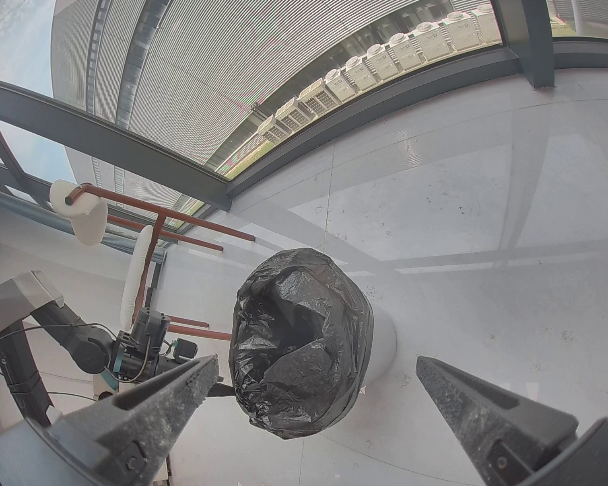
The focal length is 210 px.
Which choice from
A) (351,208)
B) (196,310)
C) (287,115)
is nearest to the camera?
(351,208)

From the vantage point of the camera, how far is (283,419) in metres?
0.218

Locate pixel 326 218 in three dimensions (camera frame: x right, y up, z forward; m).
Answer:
(0.068, 0.074, 0.627)

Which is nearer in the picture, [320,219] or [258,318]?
[258,318]

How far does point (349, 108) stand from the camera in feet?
2.084

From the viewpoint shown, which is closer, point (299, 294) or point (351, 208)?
point (299, 294)

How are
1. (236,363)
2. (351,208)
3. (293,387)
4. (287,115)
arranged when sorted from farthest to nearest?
(287,115), (351,208), (236,363), (293,387)

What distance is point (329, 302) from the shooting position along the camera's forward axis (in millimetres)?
232

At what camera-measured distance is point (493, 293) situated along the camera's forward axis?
0.893 feet

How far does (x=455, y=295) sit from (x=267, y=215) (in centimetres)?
73.9

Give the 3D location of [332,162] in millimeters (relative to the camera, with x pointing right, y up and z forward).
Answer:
(95, 277, 690)

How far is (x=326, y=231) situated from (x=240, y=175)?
76.5 centimetres

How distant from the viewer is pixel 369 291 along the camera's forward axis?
18.05 inches

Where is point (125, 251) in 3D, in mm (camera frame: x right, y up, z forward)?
(-2367, -65, 2306)

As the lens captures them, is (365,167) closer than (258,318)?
No

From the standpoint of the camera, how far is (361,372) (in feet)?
0.707

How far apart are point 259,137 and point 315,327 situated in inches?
34.80

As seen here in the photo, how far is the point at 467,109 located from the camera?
1.267 feet

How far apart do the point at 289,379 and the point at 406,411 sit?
0.934 feet

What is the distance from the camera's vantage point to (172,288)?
6.119ft

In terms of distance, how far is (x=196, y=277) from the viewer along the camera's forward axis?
1360 mm

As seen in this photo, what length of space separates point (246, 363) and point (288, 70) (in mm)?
807

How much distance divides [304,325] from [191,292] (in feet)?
4.490
